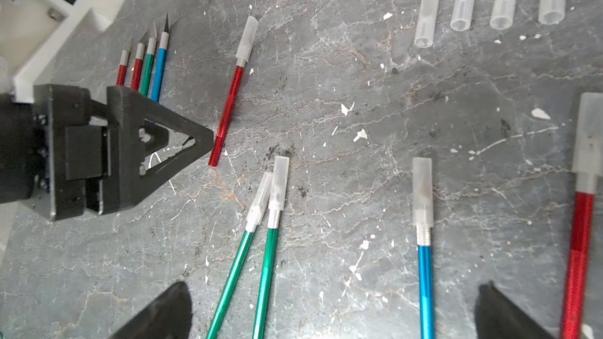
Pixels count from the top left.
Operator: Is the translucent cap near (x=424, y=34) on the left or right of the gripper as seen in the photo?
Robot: The translucent cap near (x=424, y=34)? right.
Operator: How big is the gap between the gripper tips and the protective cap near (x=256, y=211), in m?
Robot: roughly 0.152 m
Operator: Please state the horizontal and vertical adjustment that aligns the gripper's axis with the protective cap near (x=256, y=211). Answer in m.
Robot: The sideways and vertical offset from the gripper's axis to the protective cap near (x=256, y=211) is 0.066 m to the left and 0.069 m down.
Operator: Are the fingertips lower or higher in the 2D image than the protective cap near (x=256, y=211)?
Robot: The fingertips are lower in the 2D image.
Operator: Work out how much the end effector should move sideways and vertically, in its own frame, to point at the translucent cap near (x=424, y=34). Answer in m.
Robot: Shift 0.059 m to the right and 0.057 m up.
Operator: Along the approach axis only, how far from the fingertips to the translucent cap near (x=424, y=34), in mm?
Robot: Still 144 mm.
